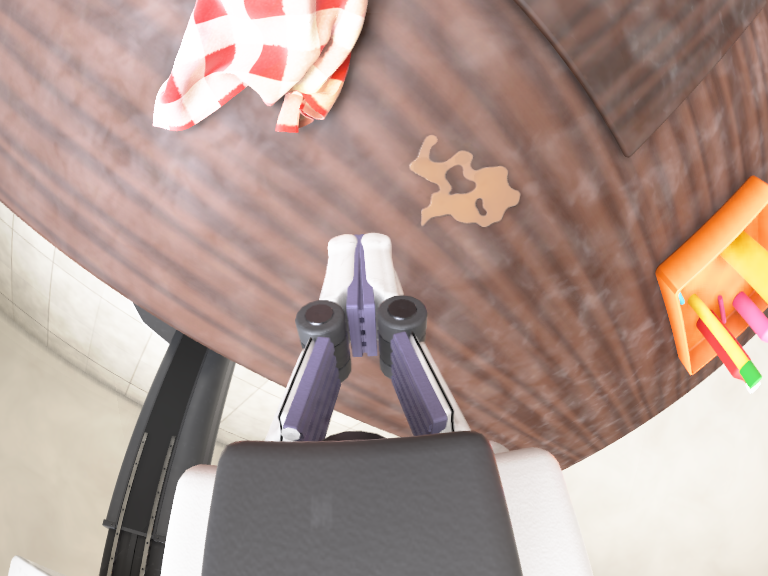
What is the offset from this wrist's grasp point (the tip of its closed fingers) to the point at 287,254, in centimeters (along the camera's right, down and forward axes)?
(-8.0, -2.7, 17.5)

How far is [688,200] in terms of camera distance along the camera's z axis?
290mm

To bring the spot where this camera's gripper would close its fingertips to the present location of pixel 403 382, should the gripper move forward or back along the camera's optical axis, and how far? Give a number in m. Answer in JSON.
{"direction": "back", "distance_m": 0.044}

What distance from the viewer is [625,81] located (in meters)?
0.206

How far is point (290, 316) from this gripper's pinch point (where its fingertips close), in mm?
242

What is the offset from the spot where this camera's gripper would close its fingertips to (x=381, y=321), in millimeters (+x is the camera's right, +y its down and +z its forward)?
(8, 13, -37)

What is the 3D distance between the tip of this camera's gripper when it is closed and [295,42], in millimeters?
161

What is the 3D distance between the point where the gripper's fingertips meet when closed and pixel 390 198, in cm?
16.5

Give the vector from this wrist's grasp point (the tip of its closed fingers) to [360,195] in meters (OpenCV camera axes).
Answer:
(-0.011, -0.072, 0.145)

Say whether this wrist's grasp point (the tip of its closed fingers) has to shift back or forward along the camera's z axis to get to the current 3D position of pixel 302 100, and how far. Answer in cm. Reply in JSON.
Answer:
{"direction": "forward", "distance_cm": 9.2}

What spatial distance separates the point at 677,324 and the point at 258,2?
0.582 m

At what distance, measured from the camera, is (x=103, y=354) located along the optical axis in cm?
145.3

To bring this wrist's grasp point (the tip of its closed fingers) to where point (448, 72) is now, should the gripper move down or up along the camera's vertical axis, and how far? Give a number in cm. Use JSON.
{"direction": "up", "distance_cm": 15.5}

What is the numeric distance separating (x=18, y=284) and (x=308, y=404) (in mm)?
2177

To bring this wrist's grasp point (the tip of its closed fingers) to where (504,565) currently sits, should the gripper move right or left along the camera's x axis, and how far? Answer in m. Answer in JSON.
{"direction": "right", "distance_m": 0.020}

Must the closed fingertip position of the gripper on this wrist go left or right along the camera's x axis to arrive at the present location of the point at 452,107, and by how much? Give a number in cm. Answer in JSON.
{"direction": "right", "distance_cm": 6.1}

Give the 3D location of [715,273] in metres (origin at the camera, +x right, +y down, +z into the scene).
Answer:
(0.497, -0.022, 0.357)

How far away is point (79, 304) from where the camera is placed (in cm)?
123.6

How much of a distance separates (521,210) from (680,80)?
21.5cm

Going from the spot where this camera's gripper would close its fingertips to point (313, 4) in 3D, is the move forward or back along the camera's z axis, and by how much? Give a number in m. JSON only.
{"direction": "forward", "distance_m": 0.024}
